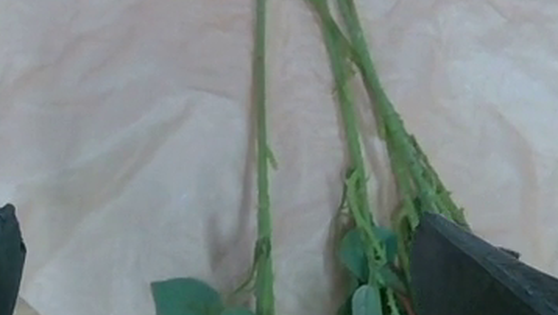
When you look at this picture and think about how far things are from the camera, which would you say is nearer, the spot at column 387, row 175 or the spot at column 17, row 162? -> The spot at column 17, row 162
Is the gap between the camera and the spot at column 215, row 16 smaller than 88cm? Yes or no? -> Yes
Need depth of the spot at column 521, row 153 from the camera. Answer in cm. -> 40.7cm
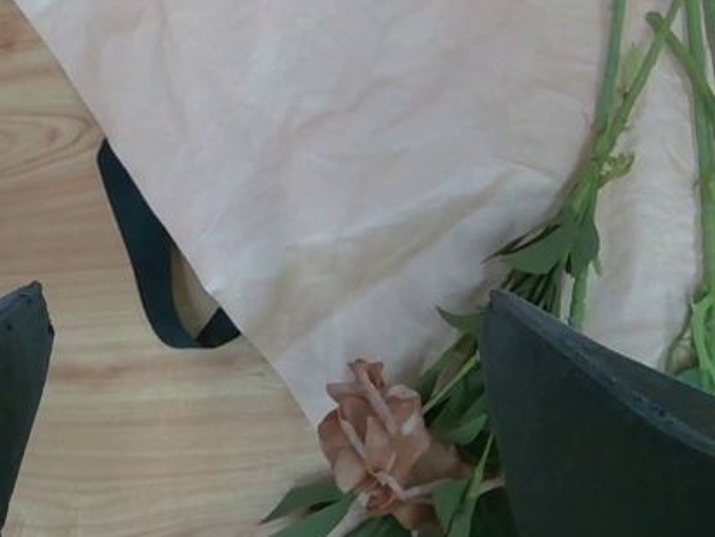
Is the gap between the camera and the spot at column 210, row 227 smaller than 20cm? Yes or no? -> No
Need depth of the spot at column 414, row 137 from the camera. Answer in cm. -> 33.9cm
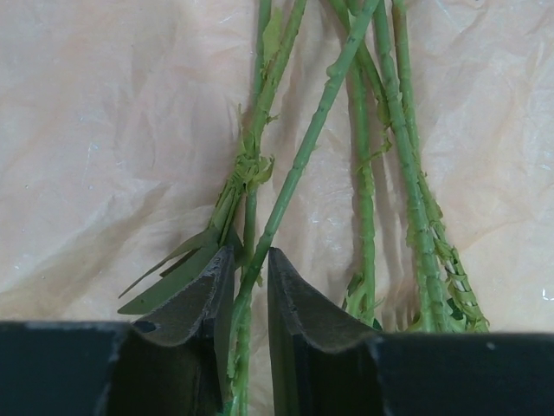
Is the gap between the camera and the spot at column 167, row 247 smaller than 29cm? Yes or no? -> Yes
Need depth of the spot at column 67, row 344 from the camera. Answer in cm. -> 3.1cm
